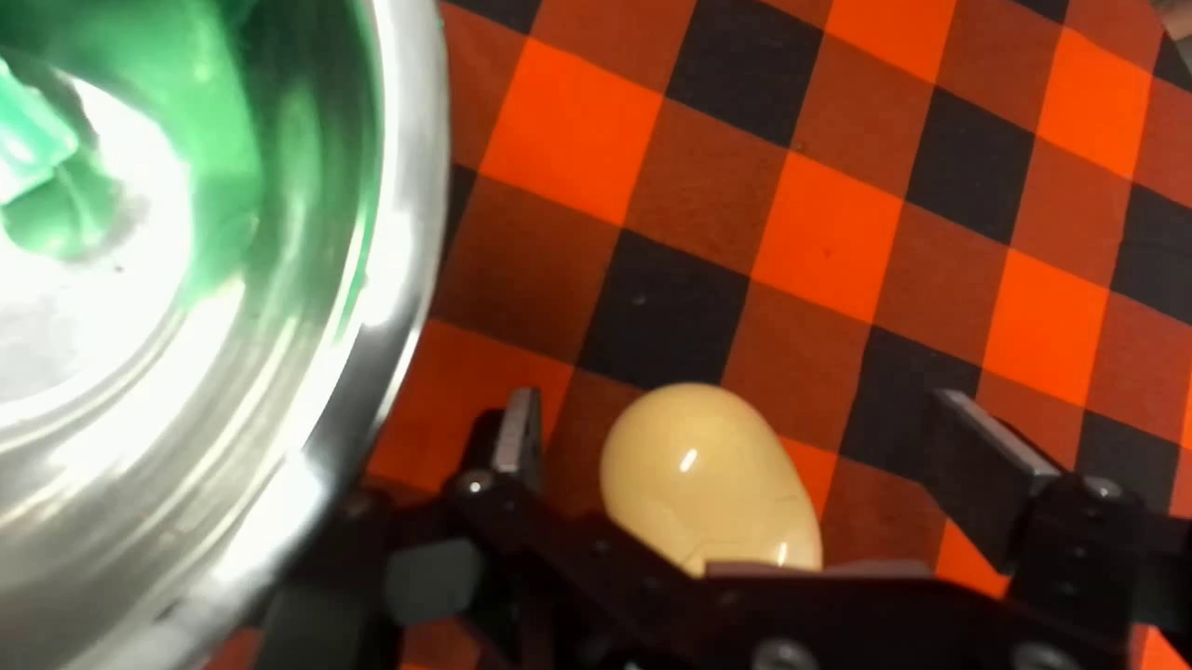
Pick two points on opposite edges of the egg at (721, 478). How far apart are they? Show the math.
Actual size ~ 4.7 cm
Edge pixels: (600, 481), (800, 477)
Apparent size = sqrt((800 - 600)**2 + (481 - 477)**2) = 200 px
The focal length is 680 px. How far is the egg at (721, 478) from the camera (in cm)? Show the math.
Depth = focal length * actual size / apparent size = 680 * 4.7 / 200 = 16.0 cm
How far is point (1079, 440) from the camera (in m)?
0.219
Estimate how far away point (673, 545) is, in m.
0.149
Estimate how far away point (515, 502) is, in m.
0.110
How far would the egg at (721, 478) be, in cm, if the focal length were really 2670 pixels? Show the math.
Depth = focal length * actual size / apparent size = 2670 * 4.7 / 200 = 62.7 cm
